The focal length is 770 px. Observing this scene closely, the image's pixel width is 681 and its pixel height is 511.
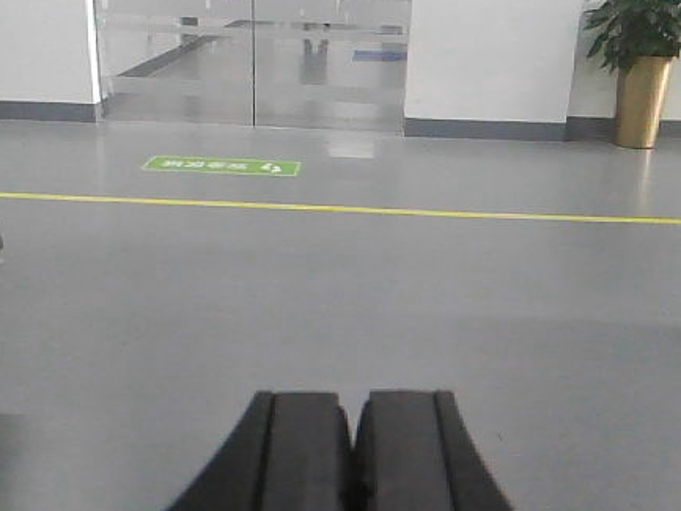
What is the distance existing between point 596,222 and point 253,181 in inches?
58.01

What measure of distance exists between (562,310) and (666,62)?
2.481 metres

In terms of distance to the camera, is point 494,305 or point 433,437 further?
point 494,305

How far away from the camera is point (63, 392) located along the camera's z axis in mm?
1832

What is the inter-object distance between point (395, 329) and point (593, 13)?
285.2 centimetres

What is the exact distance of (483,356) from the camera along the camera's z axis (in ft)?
6.737

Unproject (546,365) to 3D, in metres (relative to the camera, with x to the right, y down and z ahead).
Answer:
(0.529, 0.282, 2.023)

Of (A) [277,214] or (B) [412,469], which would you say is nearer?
(B) [412,469]

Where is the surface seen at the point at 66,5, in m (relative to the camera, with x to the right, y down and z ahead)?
(-1.491, -1.365, 4.207)

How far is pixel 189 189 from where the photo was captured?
10.898 ft

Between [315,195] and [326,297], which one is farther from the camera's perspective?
[315,195]

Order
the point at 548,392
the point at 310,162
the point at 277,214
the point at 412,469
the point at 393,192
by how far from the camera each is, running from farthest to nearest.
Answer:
1. the point at 310,162
2. the point at 393,192
3. the point at 277,214
4. the point at 548,392
5. the point at 412,469

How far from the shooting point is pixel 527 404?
6.072ft

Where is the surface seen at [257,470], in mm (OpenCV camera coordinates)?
(-11, 28, 103)

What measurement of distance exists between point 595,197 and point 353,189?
3.505ft

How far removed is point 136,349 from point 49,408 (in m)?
0.301

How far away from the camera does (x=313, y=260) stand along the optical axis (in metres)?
2.625

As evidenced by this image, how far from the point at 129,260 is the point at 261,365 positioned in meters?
0.826

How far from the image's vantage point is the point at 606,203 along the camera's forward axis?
336.4cm

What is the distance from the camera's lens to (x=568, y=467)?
64.66 inches

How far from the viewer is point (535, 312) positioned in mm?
2315

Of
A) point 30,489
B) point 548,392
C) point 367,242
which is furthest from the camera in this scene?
point 367,242

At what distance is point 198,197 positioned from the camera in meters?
3.230
